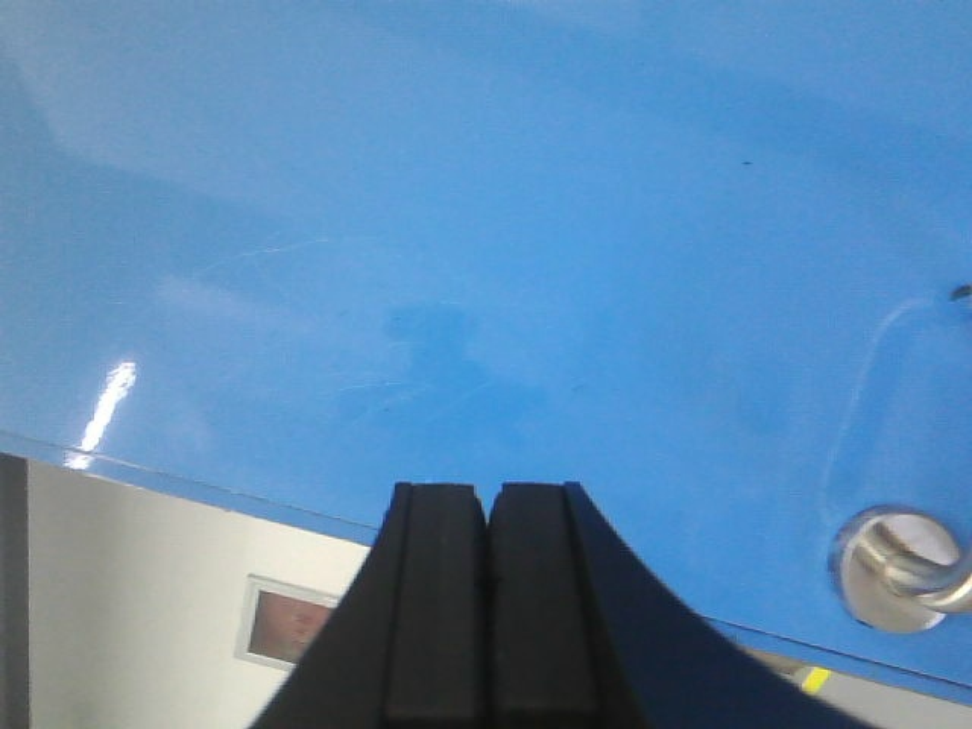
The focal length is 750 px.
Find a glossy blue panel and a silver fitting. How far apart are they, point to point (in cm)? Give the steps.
Glossy blue panel: at (486, 230), depth ≈ 27.4 cm
Silver fitting: at (910, 565), depth ≈ 26.2 cm
Offset in the image plane ≈ 18.7 cm
Depth offset = 27.4 - 26.2 = 1.2 cm
Straight-line distance = √(offset in the image plane² + depth offset²) = √(18.7² + 1.2²) = 18.7 cm
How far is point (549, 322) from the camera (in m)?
0.269
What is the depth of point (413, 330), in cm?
27.1
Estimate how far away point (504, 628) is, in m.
0.078
